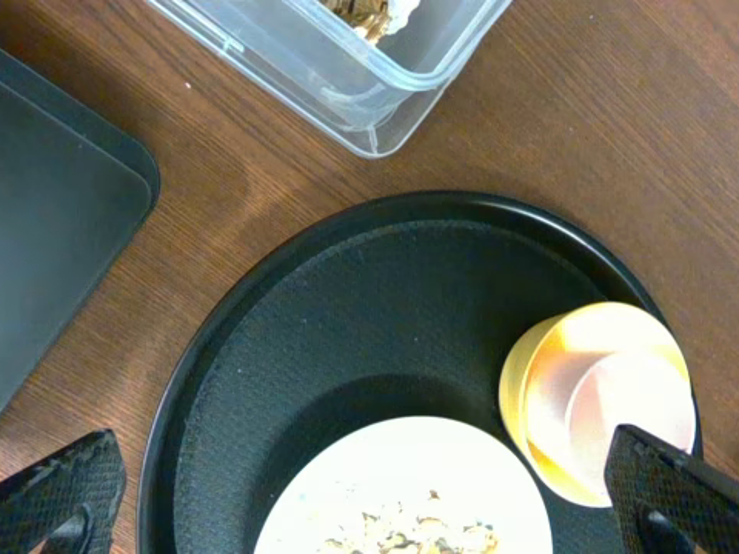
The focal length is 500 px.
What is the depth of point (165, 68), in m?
0.284
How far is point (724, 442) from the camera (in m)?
0.381
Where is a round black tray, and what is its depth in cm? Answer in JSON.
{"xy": [359, 336], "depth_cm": 30.6}
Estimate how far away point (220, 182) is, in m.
0.290
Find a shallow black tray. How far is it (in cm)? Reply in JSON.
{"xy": [17, 185], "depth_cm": 26.0}
